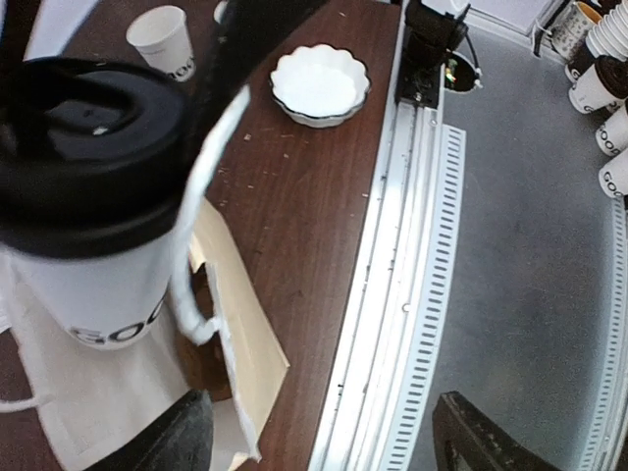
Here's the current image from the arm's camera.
- what depth is the spot at pixel (571, 133) at
(Unit: meters) Round it.
= 0.47
- what depth is the spot at pixel (370, 313) at
(Unit: meters) Round it.
= 0.40
- what depth is the spot at pixel (608, 208) at
(Unit: meters) Round it.
= 0.44
- what depth is the spot at pixel (109, 26) at
(Unit: meters) Round it.
= 0.49
